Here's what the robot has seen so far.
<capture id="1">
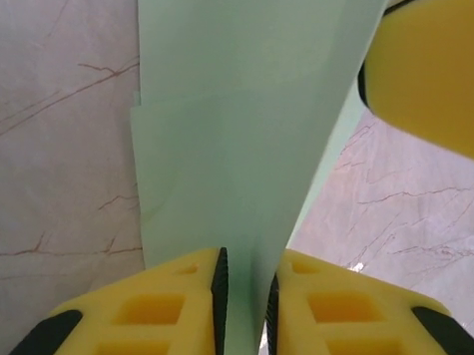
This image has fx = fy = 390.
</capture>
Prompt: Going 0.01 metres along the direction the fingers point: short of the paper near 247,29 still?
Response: Yes.

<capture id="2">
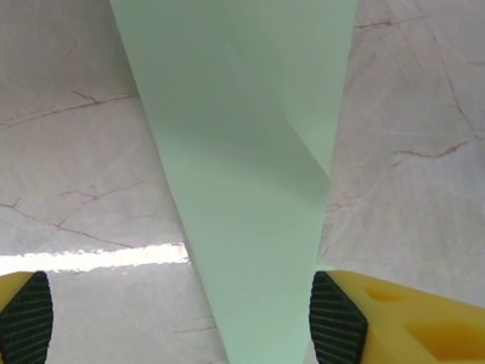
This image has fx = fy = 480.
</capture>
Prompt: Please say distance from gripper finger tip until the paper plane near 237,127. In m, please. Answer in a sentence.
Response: That's about 0.069 metres.

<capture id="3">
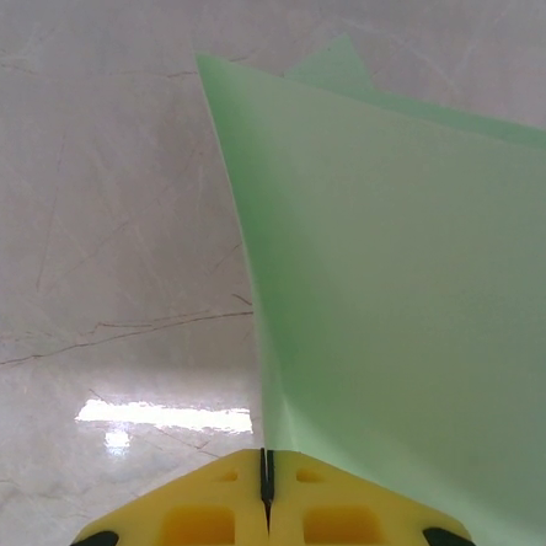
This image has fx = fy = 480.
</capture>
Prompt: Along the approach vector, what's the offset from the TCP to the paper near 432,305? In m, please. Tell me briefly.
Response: 0.035 metres in the pointing direction.

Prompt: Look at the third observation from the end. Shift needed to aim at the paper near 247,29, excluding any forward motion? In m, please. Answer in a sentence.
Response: The move is 0.001 metres to the right and 0.049 metres up.

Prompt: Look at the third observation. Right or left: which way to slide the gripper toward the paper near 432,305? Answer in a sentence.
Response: I'm going with right.

